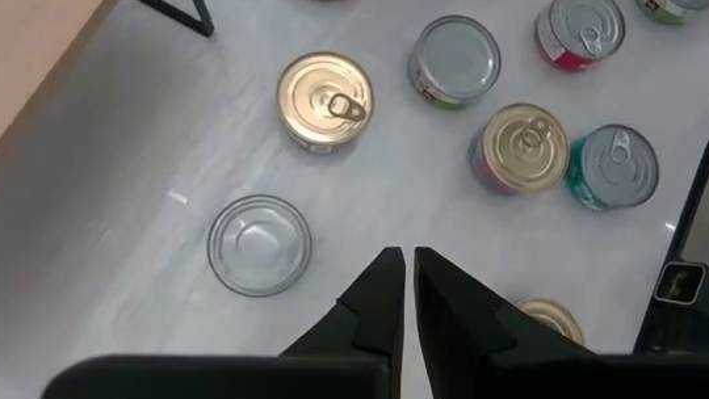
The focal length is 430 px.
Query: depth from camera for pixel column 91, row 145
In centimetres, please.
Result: Close to 38.0 centimetres.
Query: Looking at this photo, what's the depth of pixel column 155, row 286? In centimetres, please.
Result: Somewhere near 37.2 centimetres.
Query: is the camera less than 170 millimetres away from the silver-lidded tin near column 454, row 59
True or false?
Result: false
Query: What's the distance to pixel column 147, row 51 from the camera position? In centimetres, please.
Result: 39.9 centimetres from the camera.
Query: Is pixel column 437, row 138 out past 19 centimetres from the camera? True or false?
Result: true
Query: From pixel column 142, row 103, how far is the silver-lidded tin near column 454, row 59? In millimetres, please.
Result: Best guess: 296 millimetres.
